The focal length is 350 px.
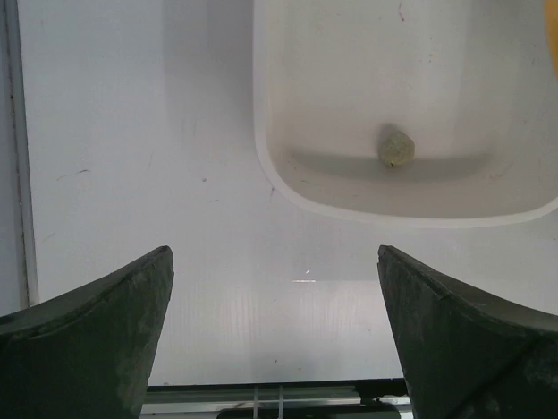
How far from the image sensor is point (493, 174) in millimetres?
343

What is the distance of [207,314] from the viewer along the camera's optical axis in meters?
0.349

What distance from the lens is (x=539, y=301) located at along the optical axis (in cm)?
37.8

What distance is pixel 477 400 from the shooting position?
0.249 feet

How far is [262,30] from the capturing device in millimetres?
241

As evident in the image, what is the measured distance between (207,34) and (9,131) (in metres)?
0.208

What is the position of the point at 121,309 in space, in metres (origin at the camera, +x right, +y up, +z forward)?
(-0.045, -0.029, 0.099)

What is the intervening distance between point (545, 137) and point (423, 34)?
0.145 m

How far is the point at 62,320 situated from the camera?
0.075 metres

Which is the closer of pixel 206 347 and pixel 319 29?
pixel 319 29

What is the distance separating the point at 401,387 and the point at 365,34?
368 millimetres

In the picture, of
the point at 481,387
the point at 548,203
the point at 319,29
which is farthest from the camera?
the point at 319,29

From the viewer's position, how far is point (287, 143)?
1.085 feet

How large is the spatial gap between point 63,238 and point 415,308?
1.085ft

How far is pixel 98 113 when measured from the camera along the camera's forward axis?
1.035 feet

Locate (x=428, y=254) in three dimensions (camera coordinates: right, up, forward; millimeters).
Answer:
(156, -47, 360)

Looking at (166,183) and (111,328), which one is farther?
(166,183)

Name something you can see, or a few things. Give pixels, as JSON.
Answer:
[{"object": "white tray", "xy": [286, 166]}]
